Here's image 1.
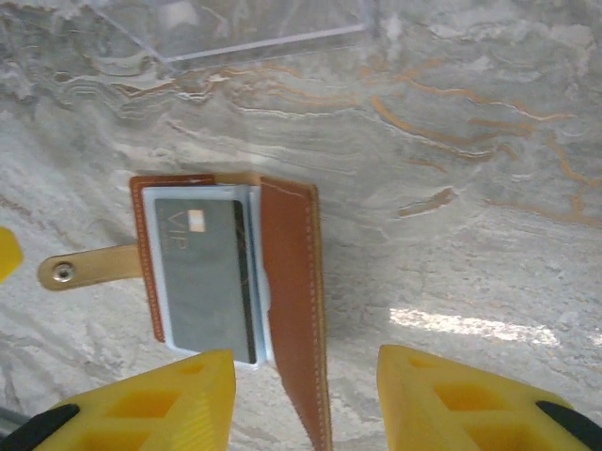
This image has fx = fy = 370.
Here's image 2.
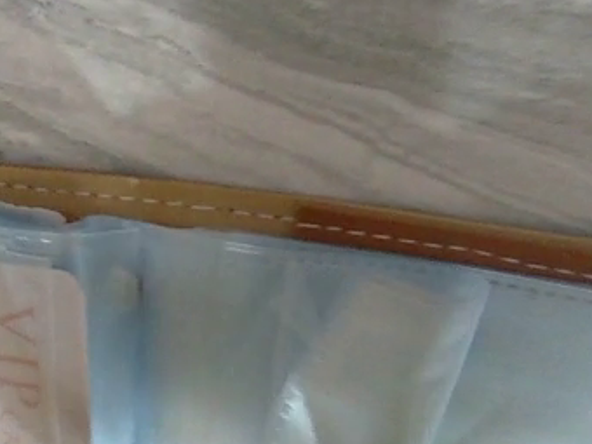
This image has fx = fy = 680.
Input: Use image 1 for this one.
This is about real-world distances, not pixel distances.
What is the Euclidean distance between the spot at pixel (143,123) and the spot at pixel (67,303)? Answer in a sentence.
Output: A string stretched from the spot at pixel (143,123) to the spot at pixel (67,303) would measure 15.8 centimeters.
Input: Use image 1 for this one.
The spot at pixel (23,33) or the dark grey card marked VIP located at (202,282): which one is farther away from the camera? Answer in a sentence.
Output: Out of the spot at pixel (23,33) and the dark grey card marked VIP located at (202,282), the one further from the camera is the spot at pixel (23,33).
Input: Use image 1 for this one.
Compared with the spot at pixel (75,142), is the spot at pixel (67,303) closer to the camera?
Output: no
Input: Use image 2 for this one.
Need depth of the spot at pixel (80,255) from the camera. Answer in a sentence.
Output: The picture puts the spot at pixel (80,255) at a depth of 8.7 centimeters.
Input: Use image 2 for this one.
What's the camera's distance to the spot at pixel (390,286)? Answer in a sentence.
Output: Looking through the camera, the spot at pixel (390,286) is about 9.0 centimeters away.
